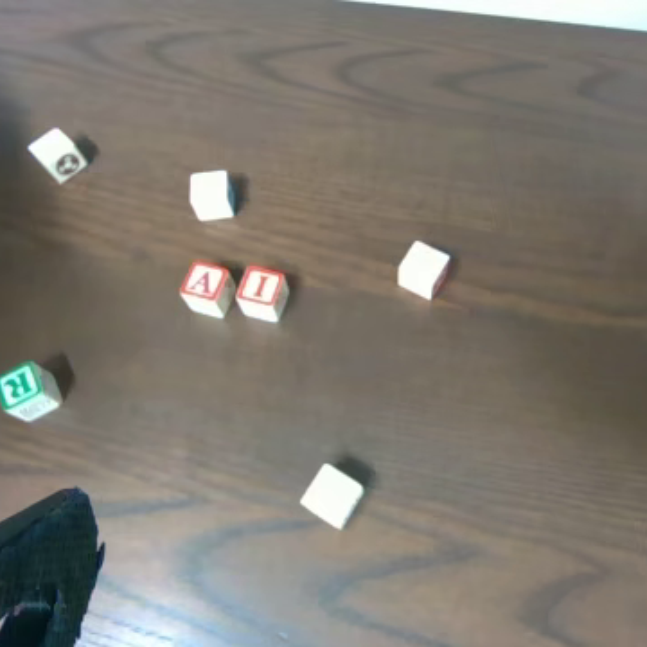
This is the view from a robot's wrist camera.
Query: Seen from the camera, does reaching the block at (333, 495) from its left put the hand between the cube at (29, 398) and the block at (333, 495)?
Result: yes
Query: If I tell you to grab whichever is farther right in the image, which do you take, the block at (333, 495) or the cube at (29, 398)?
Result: the block
